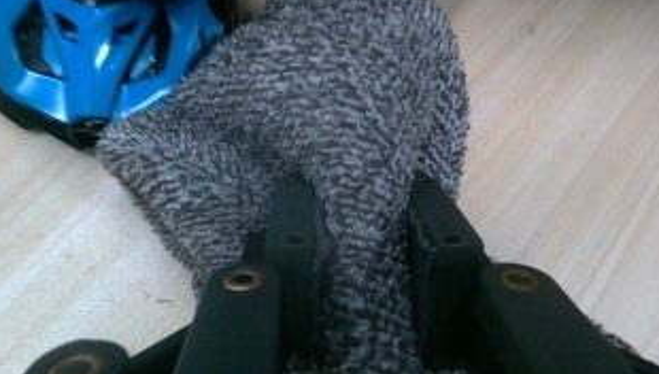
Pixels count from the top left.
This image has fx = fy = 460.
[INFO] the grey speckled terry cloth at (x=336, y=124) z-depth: 3.4 inches
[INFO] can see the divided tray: no
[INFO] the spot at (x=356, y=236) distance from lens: 3.2 inches
